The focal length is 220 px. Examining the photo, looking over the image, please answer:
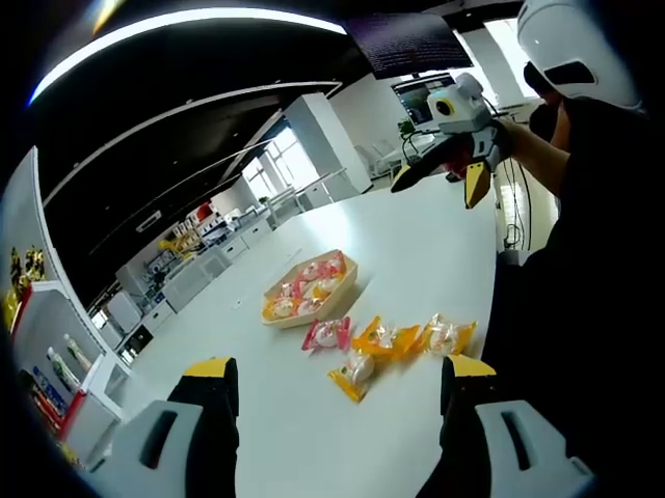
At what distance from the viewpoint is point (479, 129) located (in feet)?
0.677

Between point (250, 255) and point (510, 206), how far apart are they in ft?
7.003

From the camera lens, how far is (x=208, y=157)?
4073 mm

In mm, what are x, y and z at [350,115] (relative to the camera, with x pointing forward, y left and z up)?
(4318, -243, 3125)

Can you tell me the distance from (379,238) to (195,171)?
5.596 meters

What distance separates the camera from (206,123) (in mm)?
2753

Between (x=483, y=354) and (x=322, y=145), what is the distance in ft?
14.797

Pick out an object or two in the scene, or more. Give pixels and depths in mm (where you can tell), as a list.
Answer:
- shallow beige bowl (351,279): 367 mm
- white helmet (577,51)

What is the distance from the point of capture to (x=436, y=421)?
131mm

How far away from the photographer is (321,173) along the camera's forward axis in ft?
14.611

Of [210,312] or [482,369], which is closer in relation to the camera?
[482,369]

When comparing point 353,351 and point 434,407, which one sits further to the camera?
point 353,351

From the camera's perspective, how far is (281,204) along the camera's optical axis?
2.948 metres

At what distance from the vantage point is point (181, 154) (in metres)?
3.058

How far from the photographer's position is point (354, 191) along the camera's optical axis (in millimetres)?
4170

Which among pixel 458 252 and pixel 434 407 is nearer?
pixel 434 407

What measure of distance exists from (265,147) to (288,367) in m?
5.967

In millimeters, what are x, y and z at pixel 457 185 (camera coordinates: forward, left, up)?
(553, -342, 196)
